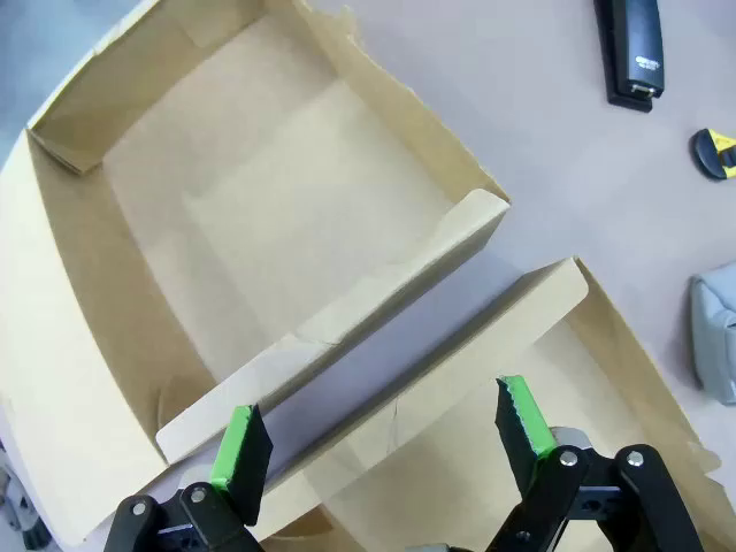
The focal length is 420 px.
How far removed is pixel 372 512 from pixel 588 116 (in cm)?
28.9

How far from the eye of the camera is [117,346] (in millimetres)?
188

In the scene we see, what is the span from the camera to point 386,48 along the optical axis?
0.838 feet

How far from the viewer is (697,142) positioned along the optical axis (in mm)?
212

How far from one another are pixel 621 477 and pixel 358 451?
98 millimetres

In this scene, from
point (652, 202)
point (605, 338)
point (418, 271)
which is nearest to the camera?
point (418, 271)

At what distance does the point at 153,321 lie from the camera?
23.4 centimetres

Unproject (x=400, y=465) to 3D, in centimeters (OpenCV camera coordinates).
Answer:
(2.0, 10.9, 23.2)

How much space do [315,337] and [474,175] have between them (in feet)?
0.310

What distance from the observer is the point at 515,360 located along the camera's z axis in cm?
22.8

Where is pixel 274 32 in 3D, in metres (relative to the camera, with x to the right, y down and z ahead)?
(-0.069, -0.185, 0.266)

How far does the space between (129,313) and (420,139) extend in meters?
0.191

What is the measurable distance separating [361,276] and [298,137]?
0.100 meters

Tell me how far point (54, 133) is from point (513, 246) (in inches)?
12.29

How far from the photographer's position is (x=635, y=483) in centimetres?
7.3

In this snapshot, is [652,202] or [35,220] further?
[652,202]

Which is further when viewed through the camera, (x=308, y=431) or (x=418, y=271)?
(x=308, y=431)

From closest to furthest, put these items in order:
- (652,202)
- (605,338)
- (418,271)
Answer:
1. (418,271)
2. (605,338)
3. (652,202)

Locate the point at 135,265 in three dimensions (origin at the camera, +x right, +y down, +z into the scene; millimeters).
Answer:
(-158, -12, 253)

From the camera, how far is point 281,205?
0.838 ft

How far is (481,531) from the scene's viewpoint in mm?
222

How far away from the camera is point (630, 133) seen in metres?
0.229

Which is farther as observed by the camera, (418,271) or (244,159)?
(244,159)
